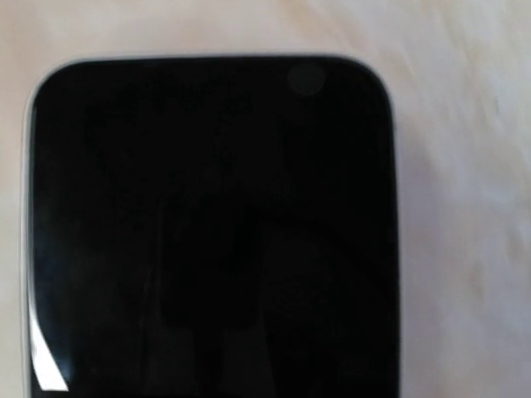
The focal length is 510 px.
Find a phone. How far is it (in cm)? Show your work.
Position in the image: (210, 215)
Endpoints: (23, 246), (396, 242)
Size in the image = √((396 - 23)² + (246 - 242)²) = 373 px
Actual size ≈ 6.8 cm
Distance from the camera = focal length × actual size / size in the image = 510 × 6.8 / 373 = 9.3 cm
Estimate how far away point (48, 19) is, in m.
0.136
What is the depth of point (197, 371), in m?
0.086
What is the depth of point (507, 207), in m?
0.145
